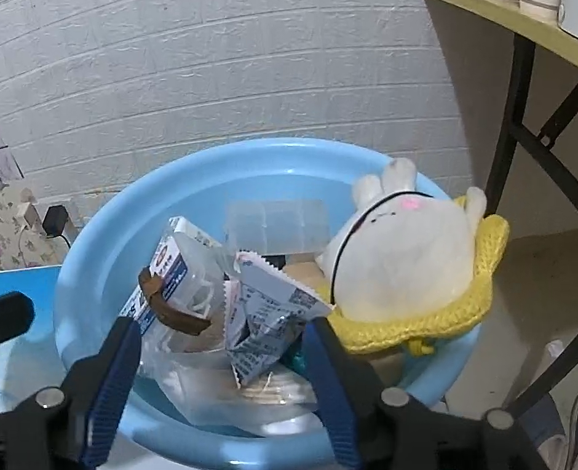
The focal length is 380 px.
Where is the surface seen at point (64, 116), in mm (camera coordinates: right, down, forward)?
(-445, -242, 636)

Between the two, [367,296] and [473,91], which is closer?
[367,296]

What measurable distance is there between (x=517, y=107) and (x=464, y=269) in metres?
0.60

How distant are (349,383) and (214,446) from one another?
0.247ft

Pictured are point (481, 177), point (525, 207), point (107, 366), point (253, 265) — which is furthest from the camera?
point (525, 207)

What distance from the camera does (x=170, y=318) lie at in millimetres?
180

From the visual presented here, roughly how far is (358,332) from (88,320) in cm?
14.9

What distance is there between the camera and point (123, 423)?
132 mm

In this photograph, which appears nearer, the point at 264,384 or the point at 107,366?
the point at 107,366

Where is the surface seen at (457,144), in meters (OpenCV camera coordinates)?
(0.380, -0.193, 0.761)

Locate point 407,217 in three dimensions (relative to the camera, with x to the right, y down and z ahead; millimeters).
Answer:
(56, -8, 170)

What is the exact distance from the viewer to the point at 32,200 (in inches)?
29.96

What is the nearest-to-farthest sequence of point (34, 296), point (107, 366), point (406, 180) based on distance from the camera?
point (107, 366), point (406, 180), point (34, 296)

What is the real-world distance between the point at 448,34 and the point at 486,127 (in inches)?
9.21

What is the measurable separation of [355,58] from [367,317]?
1.940ft

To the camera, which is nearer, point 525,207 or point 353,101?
point 353,101

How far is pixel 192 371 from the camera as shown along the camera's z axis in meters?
0.18

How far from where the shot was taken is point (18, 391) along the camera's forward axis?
23.0 centimetres

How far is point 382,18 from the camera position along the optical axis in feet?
1.89

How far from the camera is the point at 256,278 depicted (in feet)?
0.63

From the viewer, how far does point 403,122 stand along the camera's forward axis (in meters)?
0.72

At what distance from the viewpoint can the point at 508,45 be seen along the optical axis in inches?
23.92

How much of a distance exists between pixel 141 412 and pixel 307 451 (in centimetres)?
7.2
